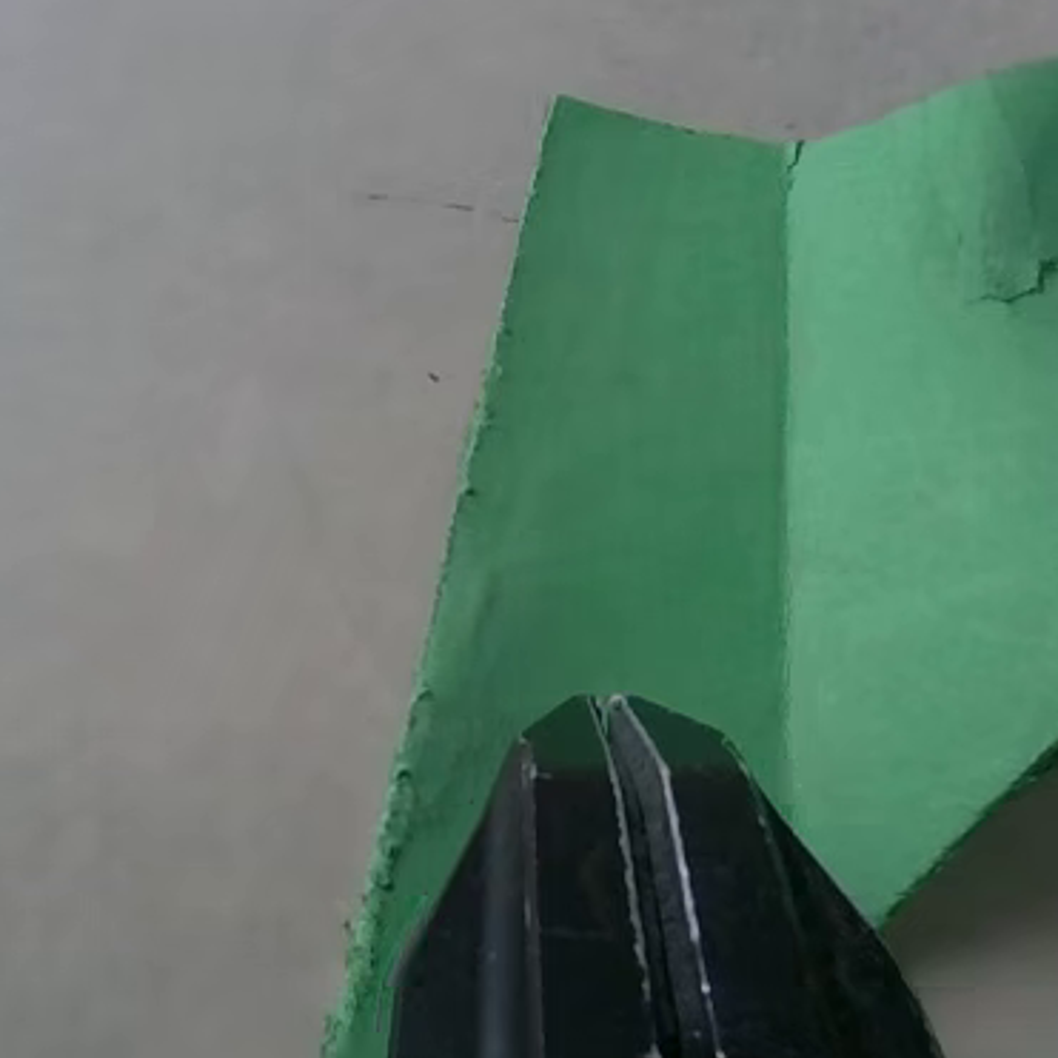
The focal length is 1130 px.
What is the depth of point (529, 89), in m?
0.157
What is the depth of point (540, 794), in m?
0.074
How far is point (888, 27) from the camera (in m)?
0.173
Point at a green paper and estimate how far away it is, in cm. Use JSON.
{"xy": [839, 469], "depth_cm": 12.2}
